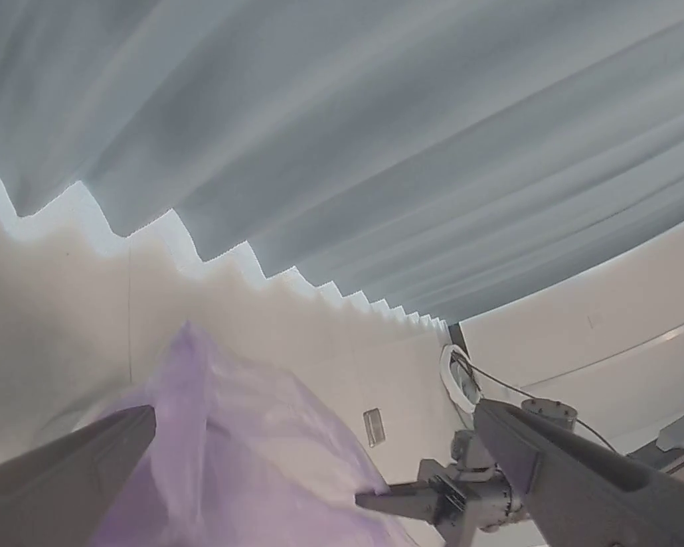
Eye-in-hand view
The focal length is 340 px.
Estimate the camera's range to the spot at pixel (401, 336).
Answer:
156.3 cm
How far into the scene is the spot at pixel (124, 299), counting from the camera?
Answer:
53.8 cm
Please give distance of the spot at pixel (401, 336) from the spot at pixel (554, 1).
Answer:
138.0 cm
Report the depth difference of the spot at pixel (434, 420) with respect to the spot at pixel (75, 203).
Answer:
108.5 cm
